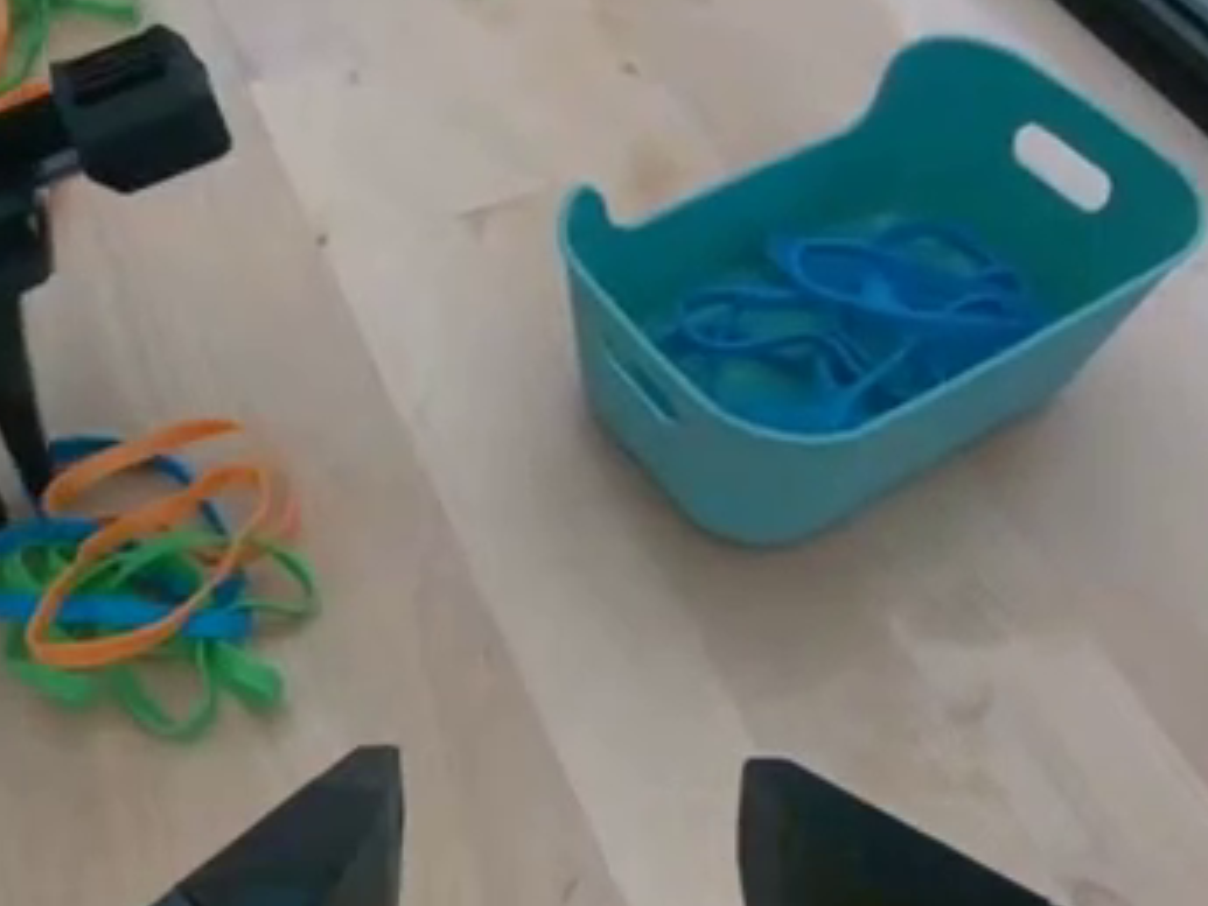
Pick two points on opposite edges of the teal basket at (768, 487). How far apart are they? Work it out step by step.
Actual span ≈ 16.2 cm
Opposite edges: (593, 407), (1165, 159)
Span in pixels = √((1165 - 593)² + (407 - 159)²) = 623 px
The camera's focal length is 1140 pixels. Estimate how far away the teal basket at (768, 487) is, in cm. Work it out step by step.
Depth = focal length × actual span / span in pixels = 1140 × 16.2 / 623 = 29.6 cm
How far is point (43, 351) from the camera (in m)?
0.349
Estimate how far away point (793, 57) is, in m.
0.415
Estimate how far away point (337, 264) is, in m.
0.365
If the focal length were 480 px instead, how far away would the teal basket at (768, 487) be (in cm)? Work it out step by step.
Depth = focal length × actual span / span in pixels = 480 × 16.2 / 623 = 12.5 cm
